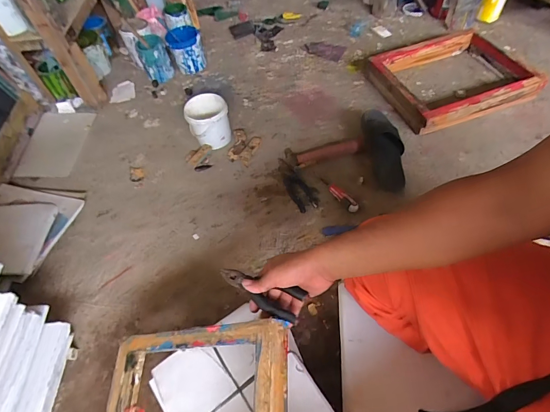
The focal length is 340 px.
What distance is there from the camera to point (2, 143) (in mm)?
993

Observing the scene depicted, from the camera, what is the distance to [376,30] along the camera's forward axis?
1.268 metres

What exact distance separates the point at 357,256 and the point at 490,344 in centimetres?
21.7

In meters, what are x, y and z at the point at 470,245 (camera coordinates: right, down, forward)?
(0.234, 0.048, 0.396)

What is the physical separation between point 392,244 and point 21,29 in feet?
3.758

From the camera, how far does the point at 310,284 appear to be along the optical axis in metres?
0.501

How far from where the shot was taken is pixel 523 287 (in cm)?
43.0

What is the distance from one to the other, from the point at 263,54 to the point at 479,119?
75.6 cm

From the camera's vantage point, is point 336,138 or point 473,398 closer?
point 473,398

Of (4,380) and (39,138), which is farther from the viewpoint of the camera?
(39,138)

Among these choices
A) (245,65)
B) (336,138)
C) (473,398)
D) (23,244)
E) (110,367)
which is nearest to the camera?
(473,398)

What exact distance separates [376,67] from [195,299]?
865mm

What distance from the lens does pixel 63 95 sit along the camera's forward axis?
45.77 inches

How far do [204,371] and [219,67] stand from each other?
1.029 meters

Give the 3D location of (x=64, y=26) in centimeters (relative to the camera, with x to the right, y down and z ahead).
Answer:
(-58.5, -50.2, 100.9)

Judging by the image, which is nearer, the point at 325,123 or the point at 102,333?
the point at 102,333

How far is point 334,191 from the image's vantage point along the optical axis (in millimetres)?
889

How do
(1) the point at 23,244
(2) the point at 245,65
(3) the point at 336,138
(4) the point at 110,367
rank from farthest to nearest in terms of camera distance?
(2) the point at 245,65
(3) the point at 336,138
(1) the point at 23,244
(4) the point at 110,367

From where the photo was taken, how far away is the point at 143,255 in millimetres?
872

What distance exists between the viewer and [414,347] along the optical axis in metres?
0.602

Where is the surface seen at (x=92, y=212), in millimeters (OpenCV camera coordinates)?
(-484, 18, 947)

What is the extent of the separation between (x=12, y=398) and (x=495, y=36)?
165.9 centimetres

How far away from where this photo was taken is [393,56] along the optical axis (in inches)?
43.25
